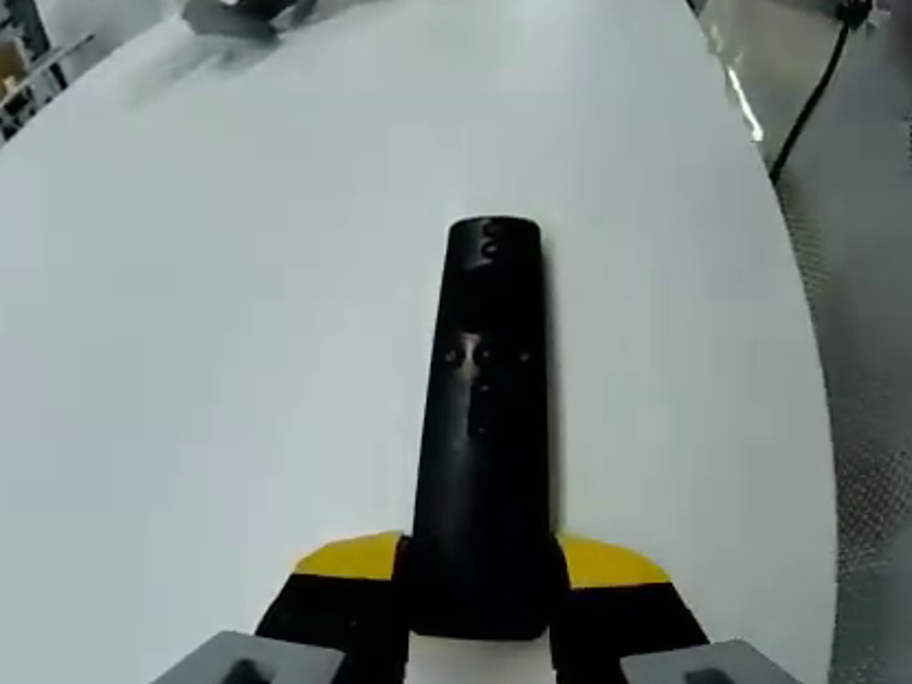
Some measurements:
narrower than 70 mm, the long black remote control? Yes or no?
yes
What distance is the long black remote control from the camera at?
99 mm from the camera.
